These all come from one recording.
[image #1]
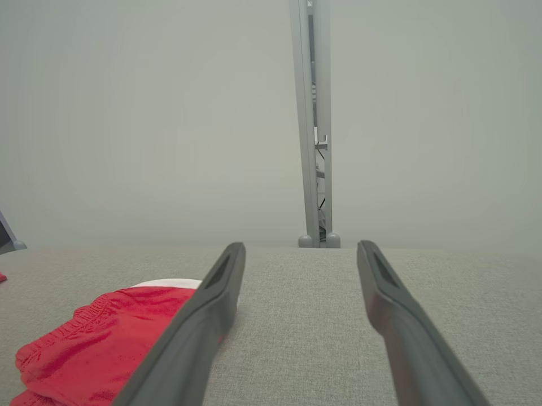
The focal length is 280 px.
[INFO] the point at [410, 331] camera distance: 6.3 cm
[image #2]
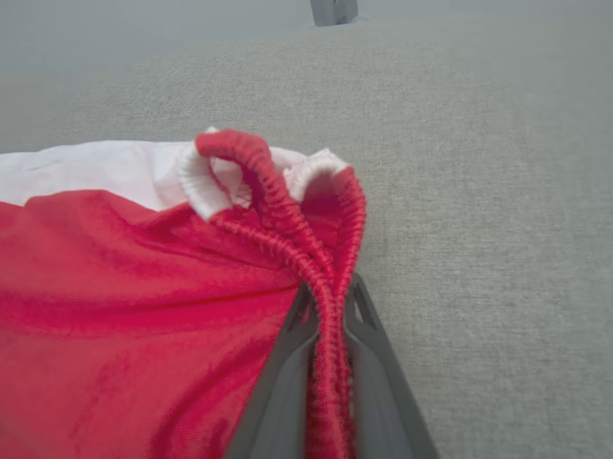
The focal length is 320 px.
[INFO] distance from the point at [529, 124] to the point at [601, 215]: 5.8 cm
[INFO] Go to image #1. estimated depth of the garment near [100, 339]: 25.0 cm
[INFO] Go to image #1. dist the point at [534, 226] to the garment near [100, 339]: 87.5 cm
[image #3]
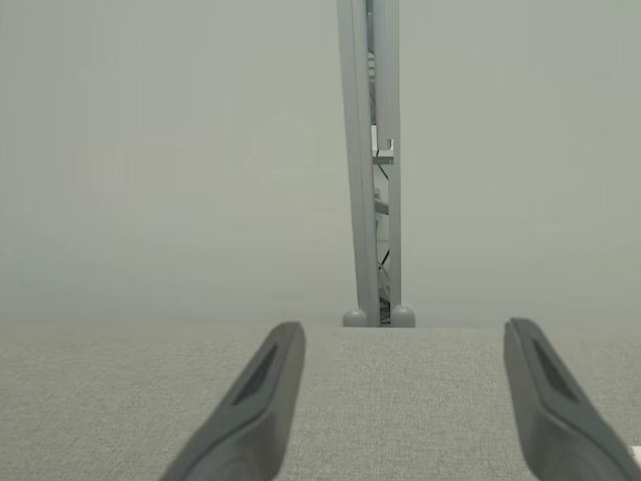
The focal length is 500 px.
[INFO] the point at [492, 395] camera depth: 35.7 cm
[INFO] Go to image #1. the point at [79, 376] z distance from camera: 22.5 cm
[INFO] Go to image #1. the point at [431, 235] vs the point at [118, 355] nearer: The point at [118, 355]
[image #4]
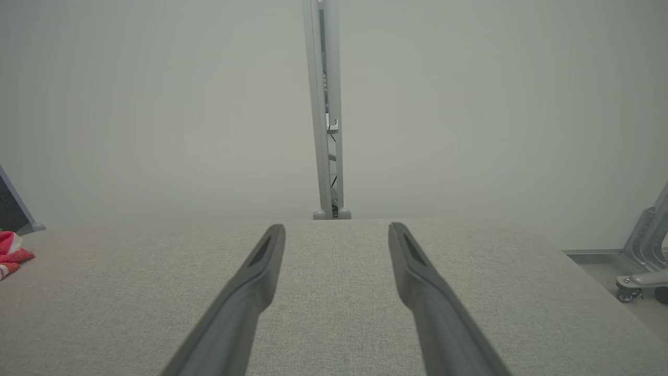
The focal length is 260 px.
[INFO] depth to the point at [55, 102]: 64.5 cm
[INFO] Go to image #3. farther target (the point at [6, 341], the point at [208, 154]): The point at [208, 154]
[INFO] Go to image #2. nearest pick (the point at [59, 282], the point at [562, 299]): The point at [562, 299]
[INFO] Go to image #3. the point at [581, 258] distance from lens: 69.6 cm
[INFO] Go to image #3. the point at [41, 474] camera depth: 32.5 cm
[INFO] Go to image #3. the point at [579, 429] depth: 7.0 cm
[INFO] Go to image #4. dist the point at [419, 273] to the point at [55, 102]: 99.5 cm
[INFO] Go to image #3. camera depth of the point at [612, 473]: 6.1 cm
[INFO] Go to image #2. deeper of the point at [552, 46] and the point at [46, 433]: The point at [552, 46]
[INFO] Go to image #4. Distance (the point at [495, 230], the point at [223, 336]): 48.3 cm
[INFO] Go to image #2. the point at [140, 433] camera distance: 9.4 cm
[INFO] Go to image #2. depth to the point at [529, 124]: 14.9 cm
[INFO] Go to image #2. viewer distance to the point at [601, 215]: 11.4 cm
